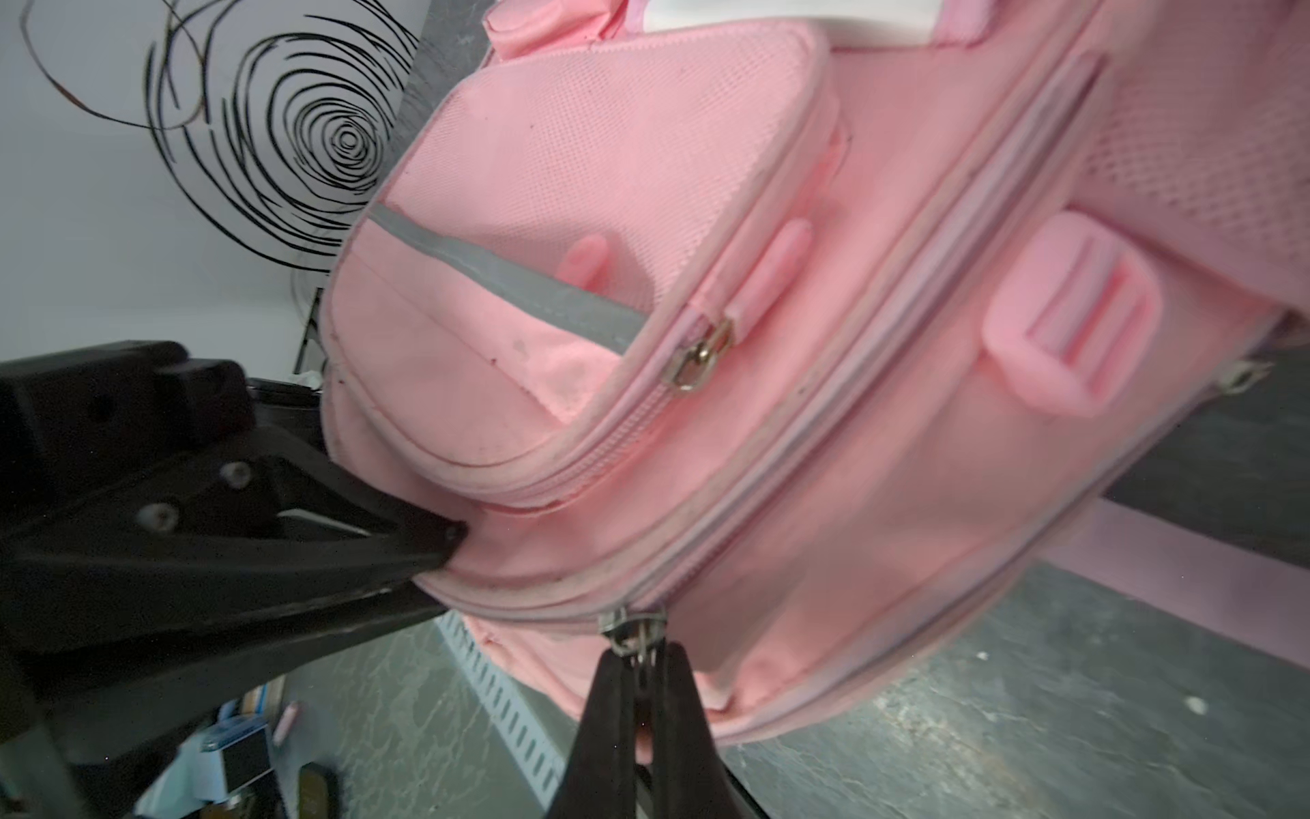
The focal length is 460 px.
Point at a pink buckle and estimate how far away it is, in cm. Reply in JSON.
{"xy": [1075, 308], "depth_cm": 8.1}
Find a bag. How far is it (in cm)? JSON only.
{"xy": [771, 314], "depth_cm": 9.3}
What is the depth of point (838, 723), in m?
0.214
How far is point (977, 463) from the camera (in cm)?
9.0
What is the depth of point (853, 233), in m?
0.089
